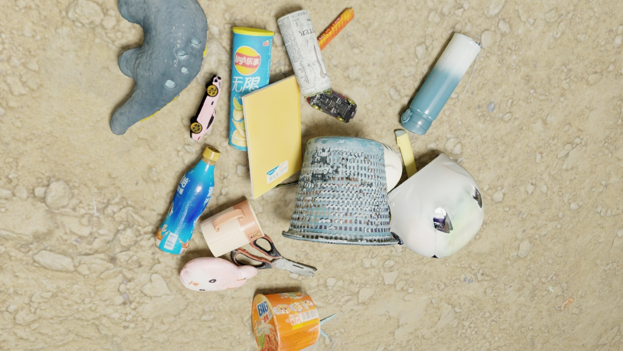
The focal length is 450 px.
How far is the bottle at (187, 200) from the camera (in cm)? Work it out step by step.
Opposite edges: (214, 147), (165, 252)
Actual span across the line of sight ≈ 22.0 cm
Apparent span = √((214 - 165)² + (252 - 147)²) = 116 px
Distance = focal length · actual span / apparent span = 450 · 22.0 / 116 = 85.3 cm
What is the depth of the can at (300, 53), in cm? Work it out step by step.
Opposite edges: (291, 12), (318, 94)
Actual span across the line of sight ≈ 15.3 cm
Apparent span = √((318 - 291)² + (94 - 12)²) = 86 px
Distance = focal length · actual span / apparent span = 450 · 15.3 / 86 = 80.1 cm
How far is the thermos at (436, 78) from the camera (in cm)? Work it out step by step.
Opposite edges: (469, 37), (409, 131)
Actual span across the line of sight ≈ 23.4 cm
Apparent span = √((469 - 409)² + (131 - 37)²) = 112 px
Distance = focal length · actual span / apparent span = 450 · 23.4 / 112 = 94.0 cm
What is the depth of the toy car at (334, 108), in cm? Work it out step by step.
Opposite edges: (309, 97), (352, 118)
Actual span across the line of sight ≈ 9.7 cm
Apparent span = √((352 - 309)² + (118 - 97)²) = 48 px
Distance = focal length · actual span / apparent span = 450 · 9.7 / 48 = 90.9 cm
